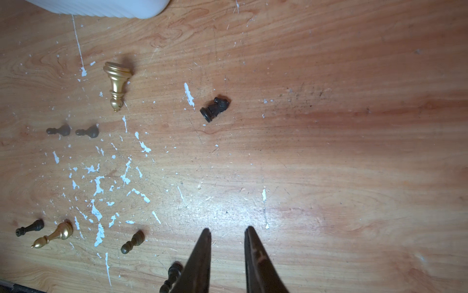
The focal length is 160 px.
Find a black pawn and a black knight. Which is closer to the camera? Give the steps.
Black pawn: pixel (172, 275), depth ≈ 20.8 cm
Black knight: pixel (215, 109), depth ≈ 18.2 cm
Compare the depths: 18.2 < 20.8
Closer to the camera: black knight
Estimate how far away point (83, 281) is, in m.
0.27
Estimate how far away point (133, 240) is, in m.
0.22
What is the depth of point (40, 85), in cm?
26.9
